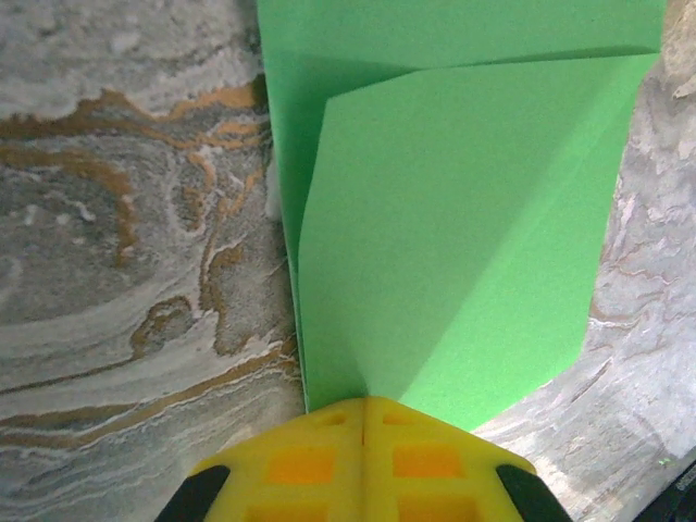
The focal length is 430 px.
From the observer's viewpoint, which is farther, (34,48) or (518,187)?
(518,187)

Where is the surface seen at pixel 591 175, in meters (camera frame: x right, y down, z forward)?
(0.059, -0.021, 0.106)

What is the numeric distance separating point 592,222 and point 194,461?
0.11 metres

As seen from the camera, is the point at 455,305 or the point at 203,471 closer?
the point at 203,471

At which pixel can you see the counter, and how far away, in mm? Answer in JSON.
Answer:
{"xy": [131, 218], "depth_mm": 54}

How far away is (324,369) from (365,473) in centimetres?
2.4

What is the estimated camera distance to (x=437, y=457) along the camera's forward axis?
7.0 centimetres

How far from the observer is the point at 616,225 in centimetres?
12.5

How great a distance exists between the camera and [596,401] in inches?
6.84

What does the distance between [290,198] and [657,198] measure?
0.13m

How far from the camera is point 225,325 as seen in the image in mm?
67

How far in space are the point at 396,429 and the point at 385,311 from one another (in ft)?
0.07

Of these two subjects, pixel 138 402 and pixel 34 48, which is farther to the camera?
pixel 138 402

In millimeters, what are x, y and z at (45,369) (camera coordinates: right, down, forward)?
(-40, 14, 55)

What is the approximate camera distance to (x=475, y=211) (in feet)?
0.29

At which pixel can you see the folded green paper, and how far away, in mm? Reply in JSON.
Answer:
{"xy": [468, 218], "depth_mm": 87}

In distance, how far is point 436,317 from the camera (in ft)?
0.31

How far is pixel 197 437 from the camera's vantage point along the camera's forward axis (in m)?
0.07

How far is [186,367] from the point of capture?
6.6cm
